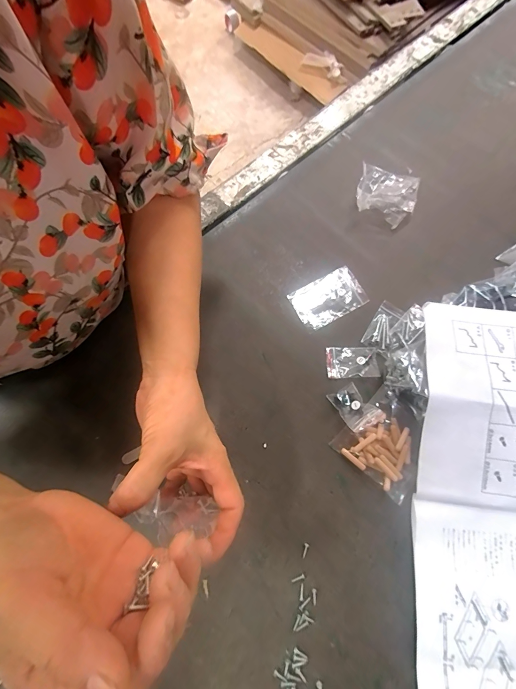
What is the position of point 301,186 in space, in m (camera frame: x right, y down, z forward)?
(0.066, -0.239, 0.481)

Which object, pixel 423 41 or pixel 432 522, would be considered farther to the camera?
pixel 423 41

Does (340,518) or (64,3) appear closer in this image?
(64,3)

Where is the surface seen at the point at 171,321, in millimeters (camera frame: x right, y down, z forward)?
(-71, -19, 259)

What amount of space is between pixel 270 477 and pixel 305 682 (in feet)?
0.57

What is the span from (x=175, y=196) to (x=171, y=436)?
0.660ft

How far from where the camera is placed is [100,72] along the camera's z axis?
0.17m

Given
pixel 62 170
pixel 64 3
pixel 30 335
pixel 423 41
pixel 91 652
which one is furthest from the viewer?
pixel 423 41

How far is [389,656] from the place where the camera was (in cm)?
29.5

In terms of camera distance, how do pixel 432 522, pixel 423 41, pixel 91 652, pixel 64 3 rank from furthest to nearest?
pixel 423 41
pixel 432 522
pixel 64 3
pixel 91 652

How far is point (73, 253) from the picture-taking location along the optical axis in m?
0.23

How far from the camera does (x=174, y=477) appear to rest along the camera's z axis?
0.28 metres

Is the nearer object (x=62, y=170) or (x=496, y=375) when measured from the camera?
(x=62, y=170)

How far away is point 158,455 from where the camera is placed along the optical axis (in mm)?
206

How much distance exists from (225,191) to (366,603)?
1.766 ft

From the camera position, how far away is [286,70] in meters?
1.78

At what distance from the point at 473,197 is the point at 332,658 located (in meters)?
0.59

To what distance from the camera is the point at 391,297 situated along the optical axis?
412 millimetres

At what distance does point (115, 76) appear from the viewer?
17.8cm

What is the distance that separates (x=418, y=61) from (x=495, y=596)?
80.0 cm

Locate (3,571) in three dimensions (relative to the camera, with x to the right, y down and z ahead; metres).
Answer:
(-0.108, 0.096, 0.134)

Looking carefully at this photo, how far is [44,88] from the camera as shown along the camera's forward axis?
0.15 meters

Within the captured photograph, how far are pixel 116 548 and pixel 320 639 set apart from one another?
0.788 feet
